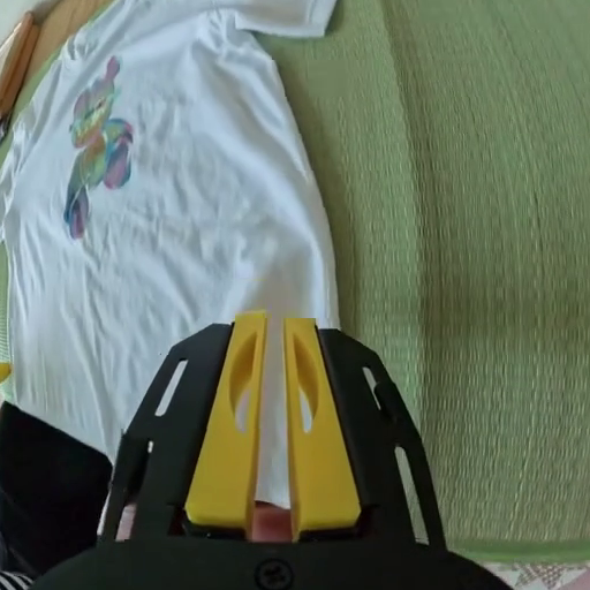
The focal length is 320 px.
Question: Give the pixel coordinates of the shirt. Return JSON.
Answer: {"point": [180, 226]}

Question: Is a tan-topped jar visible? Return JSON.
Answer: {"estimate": false}

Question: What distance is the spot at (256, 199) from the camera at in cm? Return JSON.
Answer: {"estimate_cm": 23.1}

